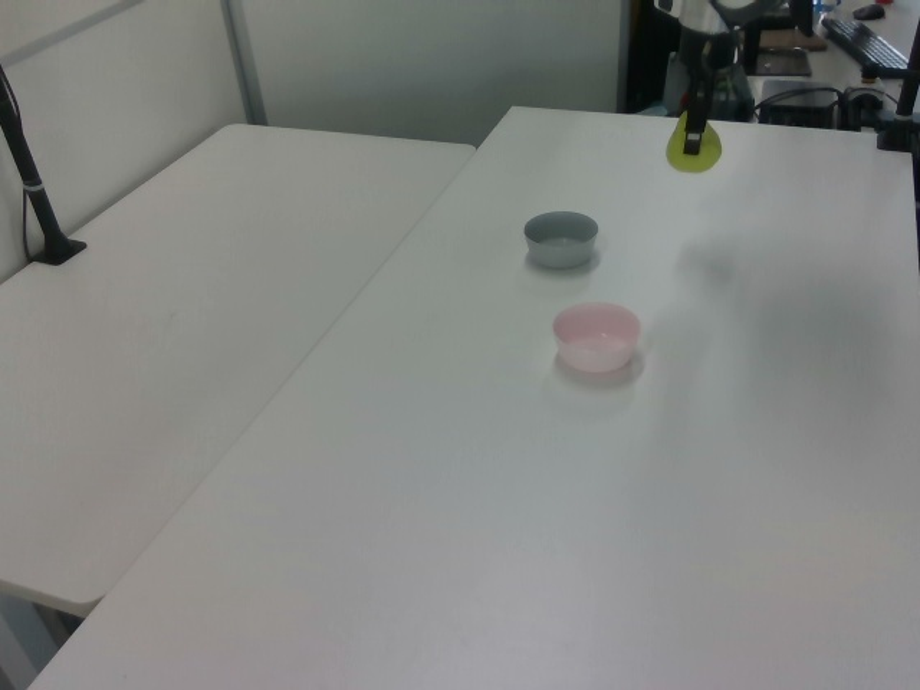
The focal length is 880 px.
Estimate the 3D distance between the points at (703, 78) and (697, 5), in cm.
10.0
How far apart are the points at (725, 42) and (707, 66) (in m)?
0.037
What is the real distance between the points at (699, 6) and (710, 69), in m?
0.089
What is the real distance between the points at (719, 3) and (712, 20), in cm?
12.0
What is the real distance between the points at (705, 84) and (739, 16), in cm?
17.5
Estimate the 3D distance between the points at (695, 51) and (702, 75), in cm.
3.5
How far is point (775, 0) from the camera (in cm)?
99.0
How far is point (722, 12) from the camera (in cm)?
103.3
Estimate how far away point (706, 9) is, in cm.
112.9
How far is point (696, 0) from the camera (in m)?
1.130
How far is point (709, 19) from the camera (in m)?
1.136
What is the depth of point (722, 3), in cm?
101.7
